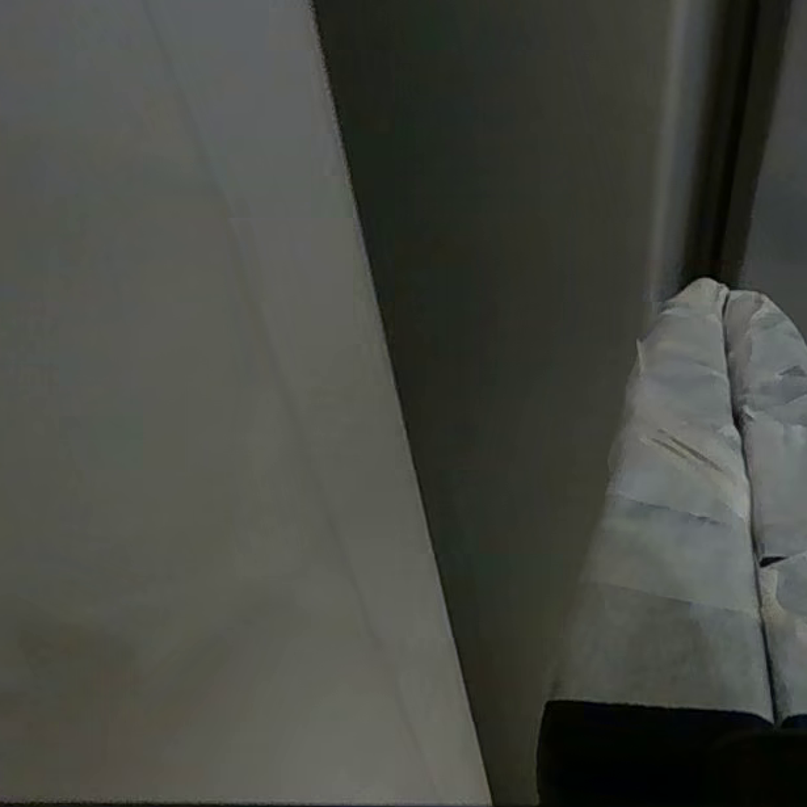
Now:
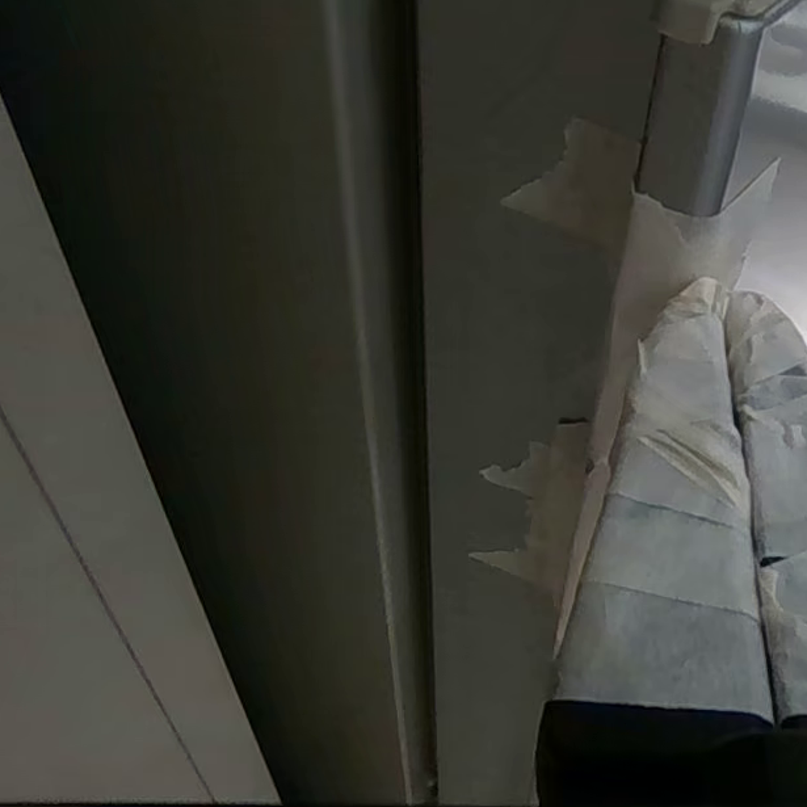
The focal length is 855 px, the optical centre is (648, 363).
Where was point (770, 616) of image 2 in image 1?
on the gripper
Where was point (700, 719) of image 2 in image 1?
on the gripper
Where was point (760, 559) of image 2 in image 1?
on the gripper
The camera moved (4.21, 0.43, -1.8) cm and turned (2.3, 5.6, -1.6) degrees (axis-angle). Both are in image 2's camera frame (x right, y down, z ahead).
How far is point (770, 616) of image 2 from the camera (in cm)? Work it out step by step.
Match in image 1: it moves with the camera, so can't triangulate
Depth ≈ 7.5 cm
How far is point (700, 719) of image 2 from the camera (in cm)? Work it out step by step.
Match in image 1: it moves with the camera, so can't triangulate
Depth ≈ 6.7 cm
